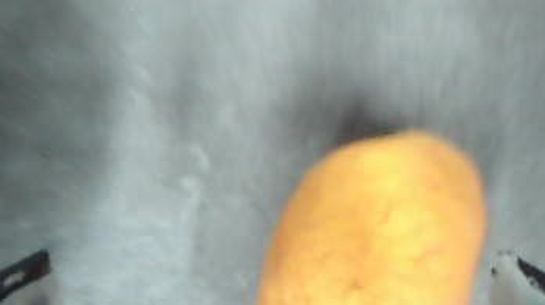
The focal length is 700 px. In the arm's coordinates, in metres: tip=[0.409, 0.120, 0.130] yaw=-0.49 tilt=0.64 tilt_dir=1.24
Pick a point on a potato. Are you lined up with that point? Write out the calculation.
Potato: pixel (371, 279)
Where the gripper would land if lowered vertically: (298, 285)
Gap right in the picture ~ 0.020 m
Gap up in the picture ~ 0.001 m
Picture right, in the arm's axes = (cos(yaw), sin(yaw)) = (cos(-0.49), sin(-0.49)) = (0.882, -0.471)
Picture up, in the arm's axes = (-sin(yaw), cos(yaw)) = (0.471, 0.882)
Move = gap right * picture right + gap up * picture up = 0.020 * (0.882, -0.471) + 0.001 * (0.471, 0.882) = (0.018, -0.009) m
New position = tip + move = (0.409, 0.120) + (0.018, -0.009) = (0.427, 0.111) m
Distance to move = sqrt(0.018**2 + (-0.009)**2) = 0.02012 m
Lined up (within 0.02 m)? 0.02012 >= 0.02, so no
